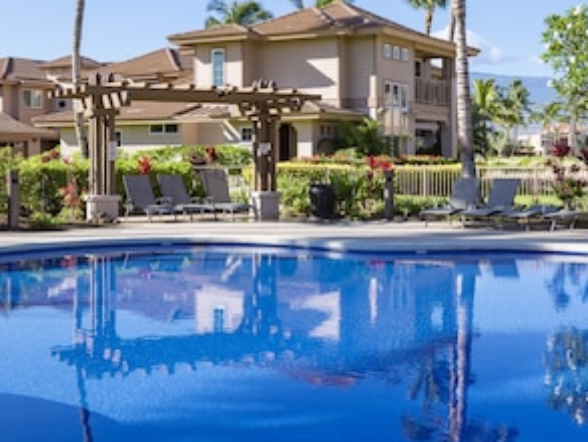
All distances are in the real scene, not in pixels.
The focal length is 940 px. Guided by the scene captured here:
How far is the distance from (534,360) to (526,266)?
22.6 ft

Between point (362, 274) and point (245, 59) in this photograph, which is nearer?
point (362, 274)

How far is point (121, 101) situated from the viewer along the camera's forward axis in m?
21.5

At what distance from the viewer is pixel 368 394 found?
25.0ft

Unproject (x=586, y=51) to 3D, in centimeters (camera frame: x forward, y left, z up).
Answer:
(2538, -815, 472)

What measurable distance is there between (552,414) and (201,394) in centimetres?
280

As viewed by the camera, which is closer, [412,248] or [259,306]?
[259,306]

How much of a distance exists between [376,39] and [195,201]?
1649cm

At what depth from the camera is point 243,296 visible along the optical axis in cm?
1288

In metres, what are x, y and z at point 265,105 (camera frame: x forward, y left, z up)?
(23.13, 0.67, 2.84)

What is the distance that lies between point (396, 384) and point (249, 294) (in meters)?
5.36

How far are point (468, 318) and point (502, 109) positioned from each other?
6231 cm

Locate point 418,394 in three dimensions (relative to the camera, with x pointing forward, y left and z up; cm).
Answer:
(758, -101, -141)

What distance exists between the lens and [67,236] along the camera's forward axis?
59.9 ft

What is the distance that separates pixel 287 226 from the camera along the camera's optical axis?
21023 mm

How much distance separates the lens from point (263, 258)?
17054mm

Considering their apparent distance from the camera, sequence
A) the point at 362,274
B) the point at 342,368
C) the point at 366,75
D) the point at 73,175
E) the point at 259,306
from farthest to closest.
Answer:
the point at 366,75
the point at 73,175
the point at 362,274
the point at 259,306
the point at 342,368

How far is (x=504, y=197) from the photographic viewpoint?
2033cm

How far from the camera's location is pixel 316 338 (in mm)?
9983

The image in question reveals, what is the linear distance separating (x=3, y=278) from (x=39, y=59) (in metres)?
41.6

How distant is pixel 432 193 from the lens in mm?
24651

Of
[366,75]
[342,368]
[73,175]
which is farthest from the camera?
[366,75]
